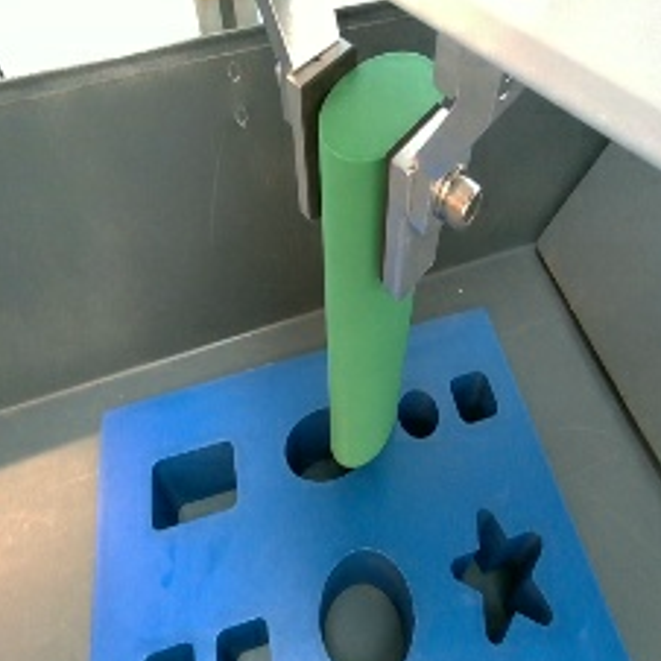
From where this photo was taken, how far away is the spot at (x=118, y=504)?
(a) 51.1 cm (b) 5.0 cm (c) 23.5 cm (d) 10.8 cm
(c)
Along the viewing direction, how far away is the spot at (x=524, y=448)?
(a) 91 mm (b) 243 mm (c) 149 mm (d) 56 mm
(b)
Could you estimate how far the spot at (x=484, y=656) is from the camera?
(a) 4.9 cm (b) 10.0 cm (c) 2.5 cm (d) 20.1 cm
(d)
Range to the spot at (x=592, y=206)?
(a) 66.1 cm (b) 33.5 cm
(b)
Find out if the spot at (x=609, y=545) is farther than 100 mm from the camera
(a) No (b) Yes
(b)
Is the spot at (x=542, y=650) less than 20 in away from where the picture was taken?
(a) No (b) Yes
(b)
